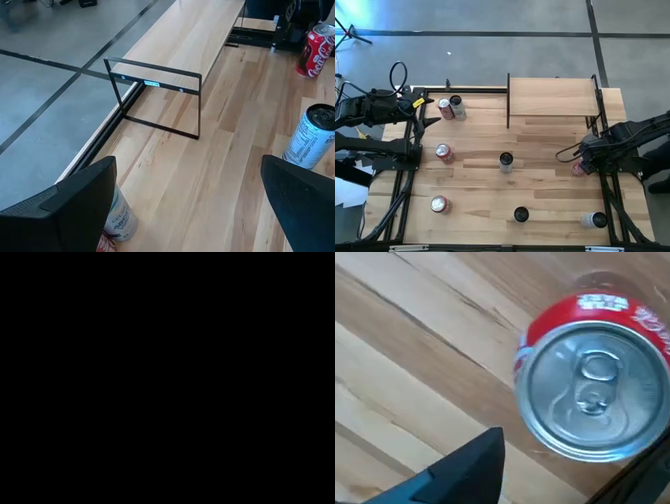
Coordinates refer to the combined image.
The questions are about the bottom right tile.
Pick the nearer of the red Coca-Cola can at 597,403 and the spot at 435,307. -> The red Coca-Cola can at 597,403
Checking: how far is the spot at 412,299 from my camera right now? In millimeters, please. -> 254 mm
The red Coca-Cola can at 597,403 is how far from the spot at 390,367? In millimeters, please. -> 213 mm
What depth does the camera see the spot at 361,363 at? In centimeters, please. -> 29.0 cm
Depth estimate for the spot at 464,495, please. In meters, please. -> 0.075 m
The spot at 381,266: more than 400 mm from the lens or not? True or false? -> False
